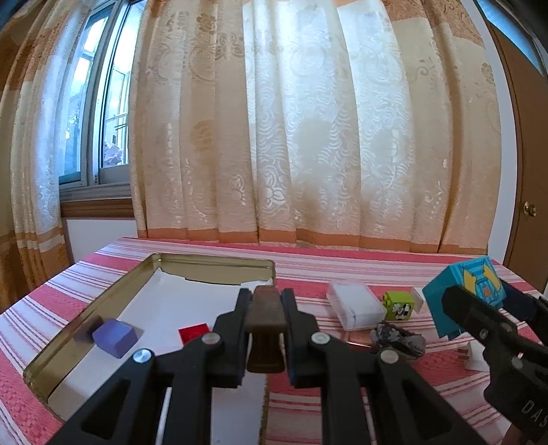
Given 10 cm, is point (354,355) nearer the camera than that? yes
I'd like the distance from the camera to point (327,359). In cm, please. 6.4 cm
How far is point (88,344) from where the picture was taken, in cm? 15.2 cm
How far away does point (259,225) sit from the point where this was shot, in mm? 526 mm
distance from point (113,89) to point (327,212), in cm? 92.1 cm
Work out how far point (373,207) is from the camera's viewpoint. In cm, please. 50.5 cm
